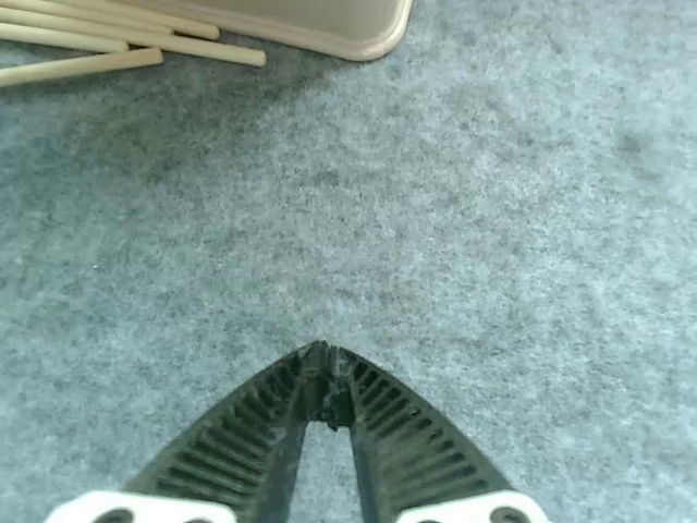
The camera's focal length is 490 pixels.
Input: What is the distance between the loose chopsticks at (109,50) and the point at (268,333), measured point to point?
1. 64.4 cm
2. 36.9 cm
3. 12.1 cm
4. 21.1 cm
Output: 3.
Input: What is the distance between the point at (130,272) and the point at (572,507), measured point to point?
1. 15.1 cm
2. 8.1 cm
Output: 1.
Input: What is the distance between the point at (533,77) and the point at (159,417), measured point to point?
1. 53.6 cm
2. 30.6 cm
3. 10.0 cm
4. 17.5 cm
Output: 4.
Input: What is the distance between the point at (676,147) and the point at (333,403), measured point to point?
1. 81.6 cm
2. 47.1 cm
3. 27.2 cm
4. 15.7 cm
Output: 4.
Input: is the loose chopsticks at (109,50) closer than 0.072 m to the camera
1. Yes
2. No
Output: 2.
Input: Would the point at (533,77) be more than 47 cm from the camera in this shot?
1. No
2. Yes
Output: 1.
